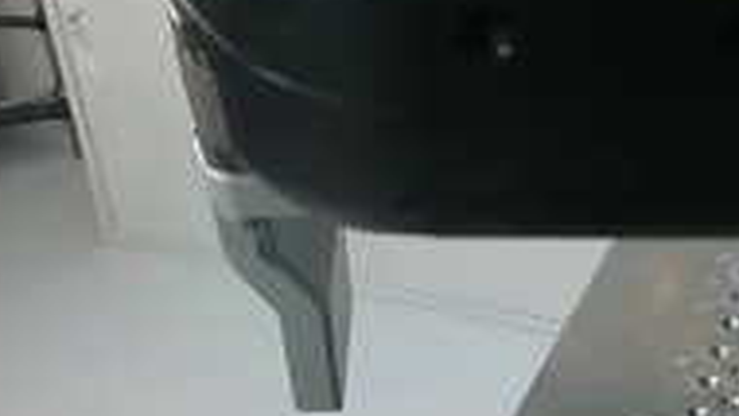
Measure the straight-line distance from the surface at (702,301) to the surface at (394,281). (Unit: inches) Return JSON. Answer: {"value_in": 48.0}
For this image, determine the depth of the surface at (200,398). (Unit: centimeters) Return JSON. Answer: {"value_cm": 155.2}
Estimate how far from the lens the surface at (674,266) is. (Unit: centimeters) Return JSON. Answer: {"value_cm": 50.6}
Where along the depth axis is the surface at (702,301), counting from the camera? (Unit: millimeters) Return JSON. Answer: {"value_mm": 482}
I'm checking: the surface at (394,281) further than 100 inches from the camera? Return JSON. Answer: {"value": false}
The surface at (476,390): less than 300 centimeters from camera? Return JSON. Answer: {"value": true}
